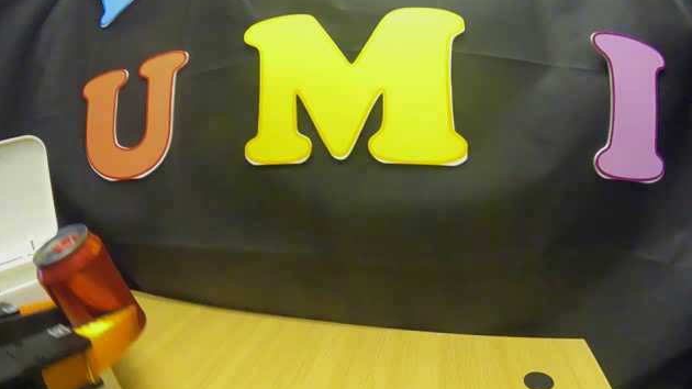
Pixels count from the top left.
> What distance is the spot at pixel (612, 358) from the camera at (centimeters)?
about 52.8 cm
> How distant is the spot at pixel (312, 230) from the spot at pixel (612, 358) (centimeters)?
about 71.8 cm
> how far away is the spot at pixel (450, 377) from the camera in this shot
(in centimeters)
about 47.9 cm
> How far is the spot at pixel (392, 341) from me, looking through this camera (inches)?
about 23.3 in
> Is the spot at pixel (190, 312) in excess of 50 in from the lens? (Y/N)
N
